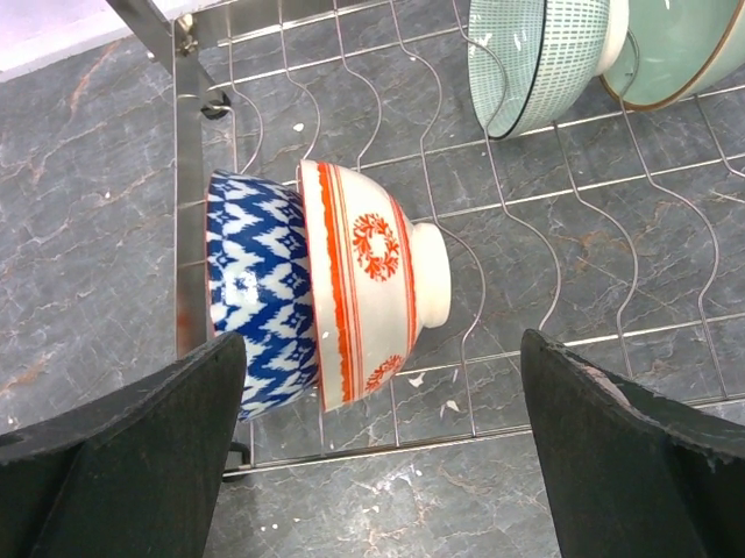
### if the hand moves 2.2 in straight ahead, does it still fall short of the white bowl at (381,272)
No.

